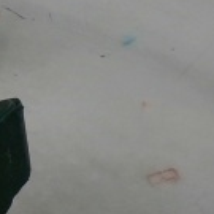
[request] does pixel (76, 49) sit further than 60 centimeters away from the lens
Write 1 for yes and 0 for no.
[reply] 0
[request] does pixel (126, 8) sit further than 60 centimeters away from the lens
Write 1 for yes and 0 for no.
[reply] 0
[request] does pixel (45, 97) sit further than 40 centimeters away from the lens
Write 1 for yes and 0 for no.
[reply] 0
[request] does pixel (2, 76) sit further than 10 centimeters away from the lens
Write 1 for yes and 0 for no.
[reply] 1
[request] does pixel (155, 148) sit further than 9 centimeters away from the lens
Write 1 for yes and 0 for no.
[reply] 1
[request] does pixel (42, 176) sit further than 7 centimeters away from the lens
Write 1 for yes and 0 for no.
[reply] 1
